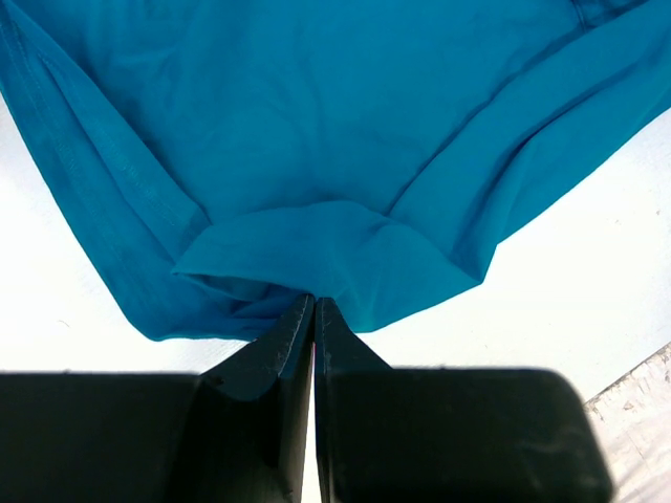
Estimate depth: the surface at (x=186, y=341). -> 28.3 centimeters.
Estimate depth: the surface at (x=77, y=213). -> 24.9 centimeters.
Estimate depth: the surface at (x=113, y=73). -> 24.2 centimeters.
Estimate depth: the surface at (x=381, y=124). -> 27.3 centimeters.
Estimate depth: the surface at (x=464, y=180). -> 28.5 centimeters.
